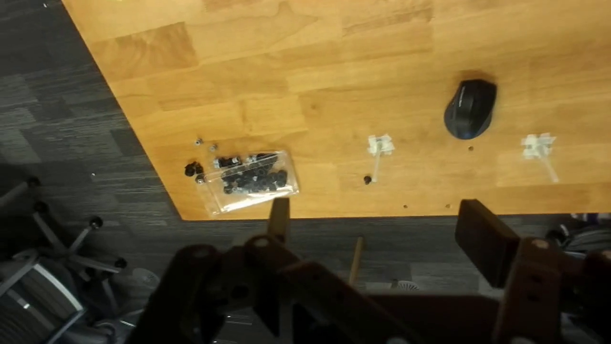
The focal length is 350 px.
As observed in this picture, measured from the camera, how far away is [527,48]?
0.502 m

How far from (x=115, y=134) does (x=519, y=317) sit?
6.948ft

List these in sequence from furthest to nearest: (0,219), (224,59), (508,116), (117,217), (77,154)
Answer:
(0,219) > (117,217) > (77,154) > (224,59) > (508,116)

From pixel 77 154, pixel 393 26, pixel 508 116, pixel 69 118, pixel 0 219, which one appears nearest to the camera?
pixel 393 26

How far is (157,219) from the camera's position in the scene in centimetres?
220.1

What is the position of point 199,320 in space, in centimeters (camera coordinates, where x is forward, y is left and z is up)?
(8.8, 2.7, -3.7)

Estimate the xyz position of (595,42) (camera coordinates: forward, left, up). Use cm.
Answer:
(47.8, -39.3, 17.9)

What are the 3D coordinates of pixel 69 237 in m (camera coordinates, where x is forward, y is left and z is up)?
(2.559, 1.731, -0.466)

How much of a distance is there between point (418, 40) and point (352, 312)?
0.534m

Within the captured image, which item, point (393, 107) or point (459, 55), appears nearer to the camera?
point (459, 55)

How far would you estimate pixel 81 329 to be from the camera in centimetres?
233.8

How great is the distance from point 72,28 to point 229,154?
4.467ft

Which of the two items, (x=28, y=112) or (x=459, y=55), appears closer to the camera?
(x=459, y=55)

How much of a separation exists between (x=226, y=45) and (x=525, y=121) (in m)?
0.512

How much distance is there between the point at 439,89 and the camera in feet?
1.851

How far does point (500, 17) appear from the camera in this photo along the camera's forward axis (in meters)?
0.489

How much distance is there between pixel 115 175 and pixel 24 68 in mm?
688

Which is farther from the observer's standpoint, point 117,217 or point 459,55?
point 117,217

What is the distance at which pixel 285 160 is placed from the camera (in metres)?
0.719

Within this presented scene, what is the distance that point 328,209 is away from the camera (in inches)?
30.34

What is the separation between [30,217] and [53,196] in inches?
14.62

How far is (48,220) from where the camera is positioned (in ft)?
8.177

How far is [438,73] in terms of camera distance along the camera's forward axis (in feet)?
1.809
